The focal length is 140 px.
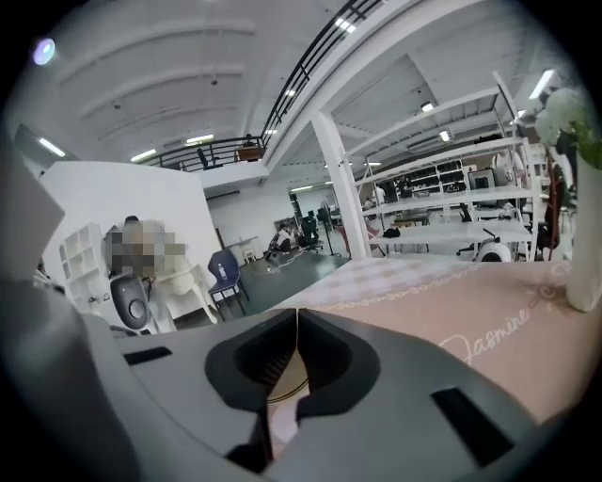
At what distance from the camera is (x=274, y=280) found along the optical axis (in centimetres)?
254.9

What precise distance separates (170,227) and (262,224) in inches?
134.96

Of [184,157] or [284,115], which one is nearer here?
[284,115]

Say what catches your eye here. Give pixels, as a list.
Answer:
- vase (585, 253)

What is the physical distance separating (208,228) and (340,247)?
345.0 cm

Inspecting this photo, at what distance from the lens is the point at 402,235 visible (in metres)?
1.641

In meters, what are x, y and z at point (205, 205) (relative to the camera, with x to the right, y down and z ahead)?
(-1.471, -0.534, 1.965)

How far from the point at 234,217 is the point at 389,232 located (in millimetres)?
4510

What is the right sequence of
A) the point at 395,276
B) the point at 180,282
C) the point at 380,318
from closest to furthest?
1. the point at 380,318
2. the point at 395,276
3. the point at 180,282

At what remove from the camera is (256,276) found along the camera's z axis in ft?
9.932

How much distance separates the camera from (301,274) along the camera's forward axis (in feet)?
8.096

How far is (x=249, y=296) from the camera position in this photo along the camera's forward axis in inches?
84.25

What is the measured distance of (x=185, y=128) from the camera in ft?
13.687

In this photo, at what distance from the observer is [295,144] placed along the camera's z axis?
2636mm

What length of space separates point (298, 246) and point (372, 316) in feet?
14.912

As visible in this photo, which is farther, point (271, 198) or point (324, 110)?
point (271, 198)

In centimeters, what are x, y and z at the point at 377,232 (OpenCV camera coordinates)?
(136.5, -13.4, 229.7)

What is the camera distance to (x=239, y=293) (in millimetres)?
2308
